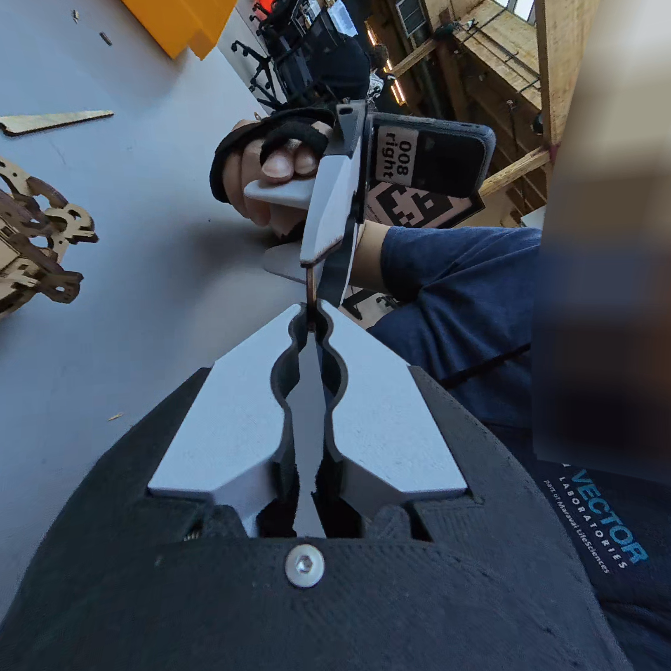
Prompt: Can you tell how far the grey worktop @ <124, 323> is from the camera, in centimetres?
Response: 17.1 centimetres

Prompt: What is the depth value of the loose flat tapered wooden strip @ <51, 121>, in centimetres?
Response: 17.8 centimetres

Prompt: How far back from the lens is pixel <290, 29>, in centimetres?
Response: 352.0 centimetres

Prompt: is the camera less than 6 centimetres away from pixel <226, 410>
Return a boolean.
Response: false

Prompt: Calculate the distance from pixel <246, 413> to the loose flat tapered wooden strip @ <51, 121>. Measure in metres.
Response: 0.221 metres

